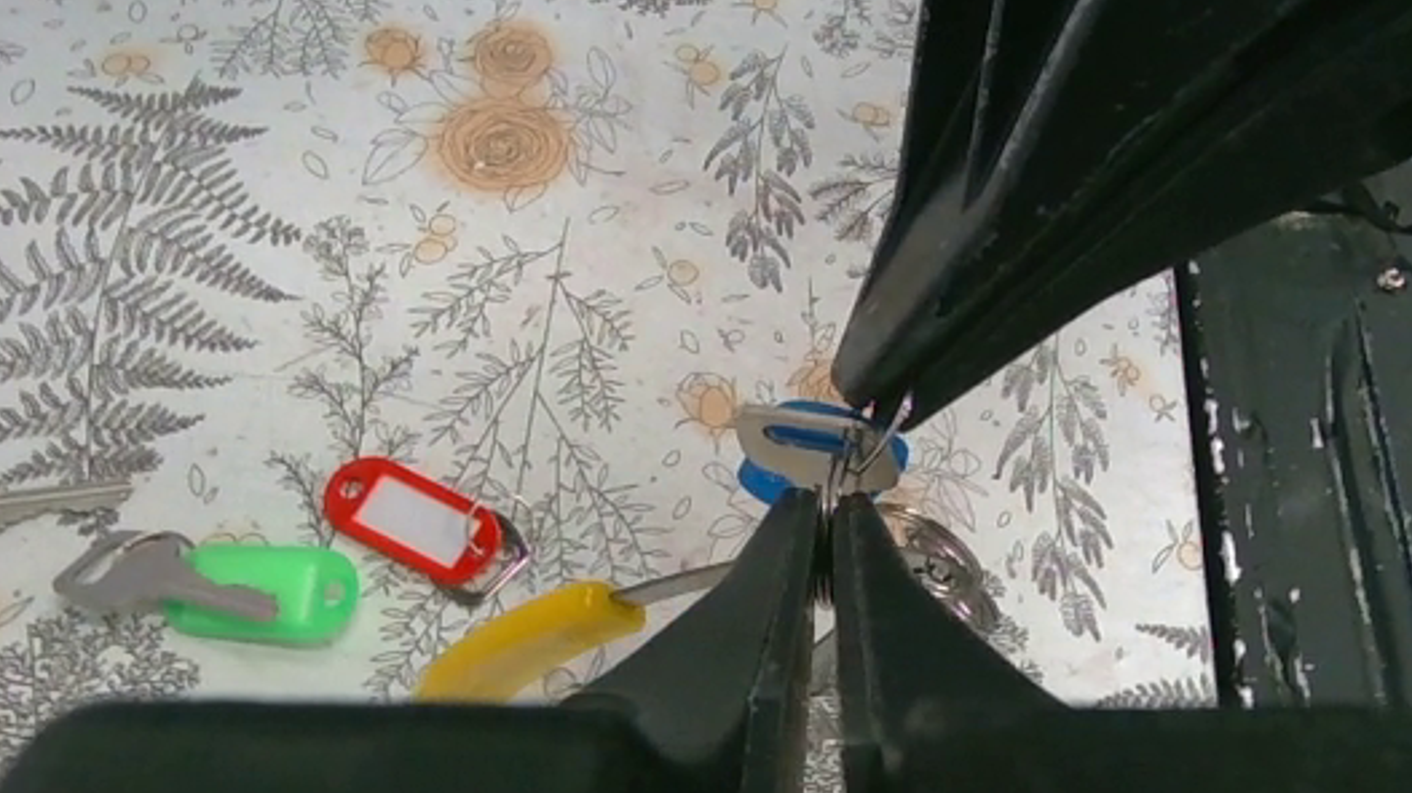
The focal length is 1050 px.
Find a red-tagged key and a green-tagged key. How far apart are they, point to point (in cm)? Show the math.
Red-tagged key: pixel (384, 505), depth ≈ 27.1 cm
Green-tagged key: pixel (312, 580), depth ≈ 25.1 cm
Gap in the image plane ≈ 1.8 cm
Depth gap = 27.1 - 25.1 = 2.0 cm
Straight-line distance = sqrt(gap in the image plane^2 + depth gap^2) = sqrt(1.8^2 + 2.0^2) = 2.7 cm
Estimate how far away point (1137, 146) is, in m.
0.107
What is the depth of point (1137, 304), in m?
0.355
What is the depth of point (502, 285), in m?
0.315
